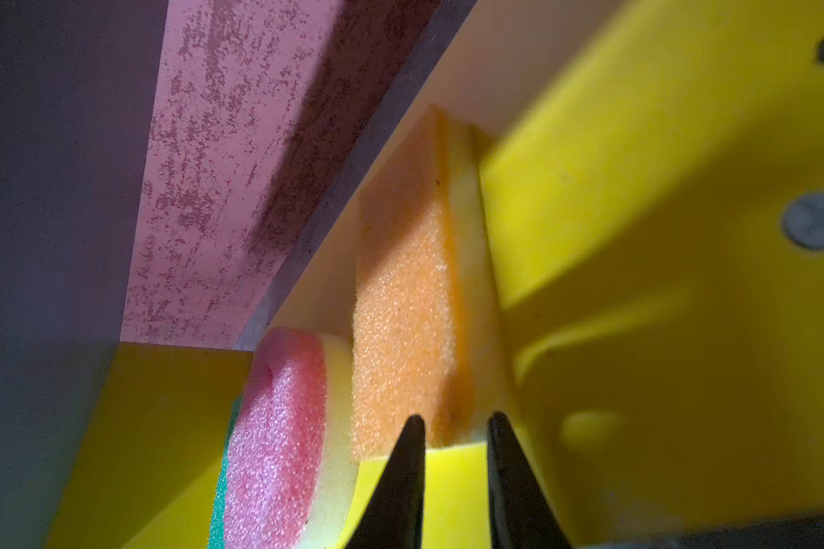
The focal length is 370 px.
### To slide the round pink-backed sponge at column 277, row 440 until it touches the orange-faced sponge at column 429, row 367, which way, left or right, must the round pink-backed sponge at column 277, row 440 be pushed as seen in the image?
right

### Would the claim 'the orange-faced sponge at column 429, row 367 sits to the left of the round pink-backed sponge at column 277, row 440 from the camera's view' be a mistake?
yes

